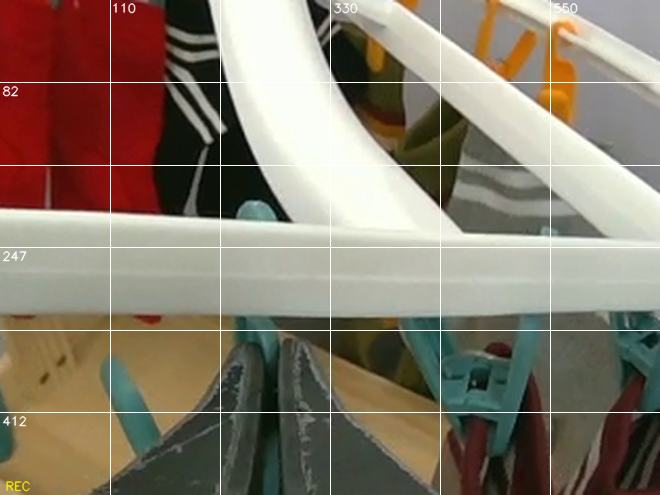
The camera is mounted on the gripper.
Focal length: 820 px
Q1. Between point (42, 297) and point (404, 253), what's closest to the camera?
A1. Point (42, 297)

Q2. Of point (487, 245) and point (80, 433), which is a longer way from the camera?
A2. Point (80, 433)

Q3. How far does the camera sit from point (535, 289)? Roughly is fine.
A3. Roughly 16 cm

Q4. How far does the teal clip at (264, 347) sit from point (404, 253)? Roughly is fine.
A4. Roughly 3 cm

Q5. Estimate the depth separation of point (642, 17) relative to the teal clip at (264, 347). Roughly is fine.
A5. Roughly 36 cm

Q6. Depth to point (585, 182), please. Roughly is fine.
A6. Roughly 23 cm

